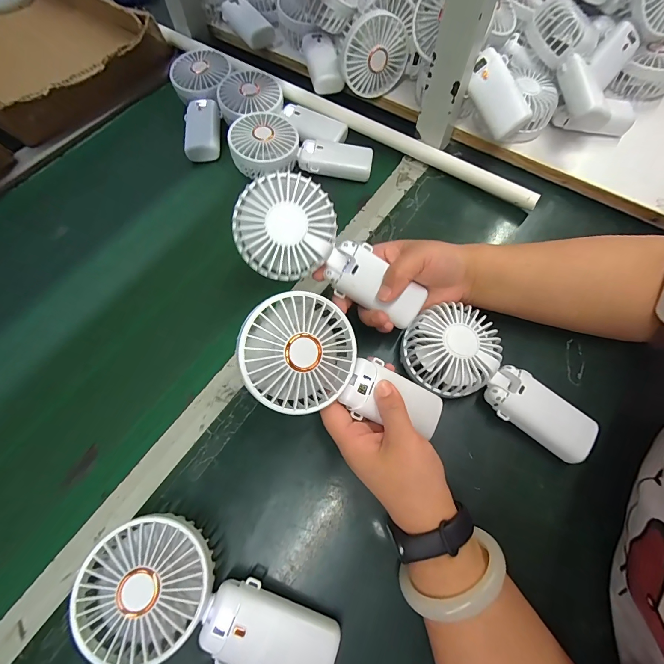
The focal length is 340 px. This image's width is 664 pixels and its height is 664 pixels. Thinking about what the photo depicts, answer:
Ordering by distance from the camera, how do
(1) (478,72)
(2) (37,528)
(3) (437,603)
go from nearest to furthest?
(3) (437,603) < (2) (37,528) < (1) (478,72)

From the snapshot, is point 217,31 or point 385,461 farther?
point 217,31

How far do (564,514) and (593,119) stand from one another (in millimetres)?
422

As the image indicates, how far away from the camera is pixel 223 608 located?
24.4 centimetres

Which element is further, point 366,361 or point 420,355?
point 420,355

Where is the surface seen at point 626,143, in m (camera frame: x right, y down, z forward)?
(0.377, -0.240, 0.439)

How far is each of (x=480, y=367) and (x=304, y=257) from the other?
18.2 centimetres

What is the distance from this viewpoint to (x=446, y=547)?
22.7 cm

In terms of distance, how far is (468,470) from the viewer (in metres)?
0.310

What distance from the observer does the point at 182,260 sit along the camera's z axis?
1.260 feet

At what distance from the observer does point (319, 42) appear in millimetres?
478

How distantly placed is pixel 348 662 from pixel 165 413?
10.05 inches

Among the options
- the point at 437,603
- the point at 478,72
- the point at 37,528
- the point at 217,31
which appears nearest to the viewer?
the point at 437,603

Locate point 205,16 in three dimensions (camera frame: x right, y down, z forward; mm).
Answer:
(-201, -500, 545)

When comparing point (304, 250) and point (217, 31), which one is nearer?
point (304, 250)

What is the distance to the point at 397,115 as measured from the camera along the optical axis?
49.2 cm

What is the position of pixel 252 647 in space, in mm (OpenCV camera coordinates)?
(-54, 216, 234)

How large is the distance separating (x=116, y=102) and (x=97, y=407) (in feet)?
1.488

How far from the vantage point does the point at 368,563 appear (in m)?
0.282

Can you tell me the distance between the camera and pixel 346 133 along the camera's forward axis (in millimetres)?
473

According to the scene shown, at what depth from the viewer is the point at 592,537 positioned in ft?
0.969

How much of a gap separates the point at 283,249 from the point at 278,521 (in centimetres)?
22.8

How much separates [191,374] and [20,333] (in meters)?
0.200
